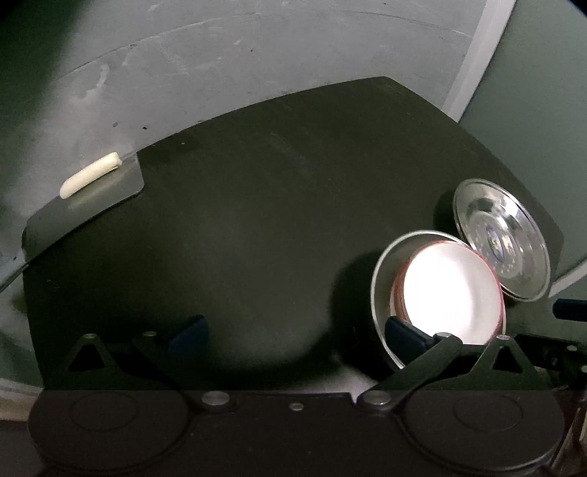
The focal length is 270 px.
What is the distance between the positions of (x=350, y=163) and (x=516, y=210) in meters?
0.22

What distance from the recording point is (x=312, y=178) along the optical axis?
27.3 centimetres

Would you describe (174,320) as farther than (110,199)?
No

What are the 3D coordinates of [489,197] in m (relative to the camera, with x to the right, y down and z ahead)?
(0.226, -0.065, 0.257)

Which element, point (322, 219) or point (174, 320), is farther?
point (322, 219)

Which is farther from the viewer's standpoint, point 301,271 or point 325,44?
point 325,44

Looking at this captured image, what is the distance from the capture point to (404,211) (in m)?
0.26

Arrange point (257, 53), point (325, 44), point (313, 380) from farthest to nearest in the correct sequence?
point (325, 44)
point (257, 53)
point (313, 380)

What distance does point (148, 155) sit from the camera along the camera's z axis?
0.28 m

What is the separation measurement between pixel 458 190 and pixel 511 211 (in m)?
0.10

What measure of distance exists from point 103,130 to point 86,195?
7.8cm

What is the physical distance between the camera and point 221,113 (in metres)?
0.34

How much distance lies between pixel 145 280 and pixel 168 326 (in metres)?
0.05

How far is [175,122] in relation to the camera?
0.30 metres

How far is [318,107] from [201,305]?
31.2 cm

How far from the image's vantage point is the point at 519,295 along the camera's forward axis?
0.658 feet

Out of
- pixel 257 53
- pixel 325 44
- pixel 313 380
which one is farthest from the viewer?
pixel 325 44

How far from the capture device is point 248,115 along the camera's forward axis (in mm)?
328

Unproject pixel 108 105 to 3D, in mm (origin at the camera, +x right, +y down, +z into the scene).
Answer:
(-209, -164, 219)

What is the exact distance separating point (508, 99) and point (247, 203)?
0.92 meters

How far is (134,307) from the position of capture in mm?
186

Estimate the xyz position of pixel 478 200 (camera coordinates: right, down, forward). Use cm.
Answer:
(20.3, -5.8, 25.1)

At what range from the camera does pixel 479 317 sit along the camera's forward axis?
5.38 inches
